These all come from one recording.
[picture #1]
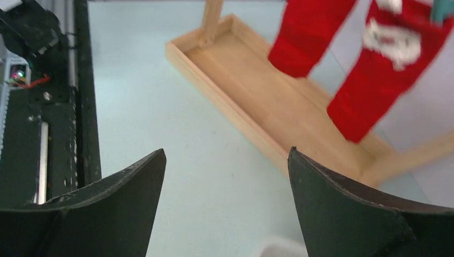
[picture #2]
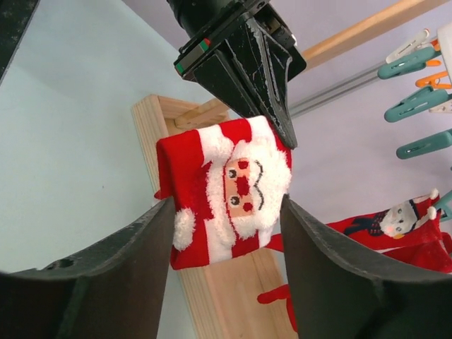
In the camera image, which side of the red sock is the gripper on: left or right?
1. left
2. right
1. left
